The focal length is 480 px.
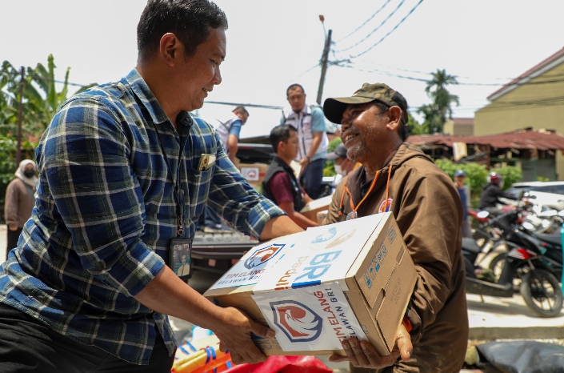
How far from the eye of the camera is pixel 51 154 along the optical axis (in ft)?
4.94

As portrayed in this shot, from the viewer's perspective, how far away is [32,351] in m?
1.59

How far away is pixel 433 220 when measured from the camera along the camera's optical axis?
1979 millimetres

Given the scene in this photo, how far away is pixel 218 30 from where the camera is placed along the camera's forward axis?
1.82m

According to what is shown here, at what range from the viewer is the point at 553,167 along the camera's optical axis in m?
27.3

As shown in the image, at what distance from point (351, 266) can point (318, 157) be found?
5.13 meters

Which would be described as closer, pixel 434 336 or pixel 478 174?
pixel 434 336

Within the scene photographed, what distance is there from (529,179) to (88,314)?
29.6 meters

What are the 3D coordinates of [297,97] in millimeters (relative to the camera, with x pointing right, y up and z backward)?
(207, 1217, -6527)

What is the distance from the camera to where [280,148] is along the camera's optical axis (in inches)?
197

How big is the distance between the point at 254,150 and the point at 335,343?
23.3ft

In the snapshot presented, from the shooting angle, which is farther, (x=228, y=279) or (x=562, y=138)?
(x=562, y=138)

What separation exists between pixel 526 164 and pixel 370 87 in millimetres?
28161

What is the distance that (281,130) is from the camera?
5.14 m

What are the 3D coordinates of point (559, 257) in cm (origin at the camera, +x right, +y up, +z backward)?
(396, -101, -683)

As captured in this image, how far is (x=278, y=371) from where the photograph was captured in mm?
3338

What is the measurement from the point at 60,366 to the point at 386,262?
1.18 meters

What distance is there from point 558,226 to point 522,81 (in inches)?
1130

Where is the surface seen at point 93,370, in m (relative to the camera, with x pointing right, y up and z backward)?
(-0.68, -0.67, -1.73)

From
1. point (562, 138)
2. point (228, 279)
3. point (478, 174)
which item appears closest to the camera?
point (228, 279)

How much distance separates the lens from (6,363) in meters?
1.56

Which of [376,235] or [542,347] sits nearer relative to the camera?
[376,235]

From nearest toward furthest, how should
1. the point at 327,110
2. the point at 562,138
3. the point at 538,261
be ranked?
the point at 327,110 → the point at 538,261 → the point at 562,138
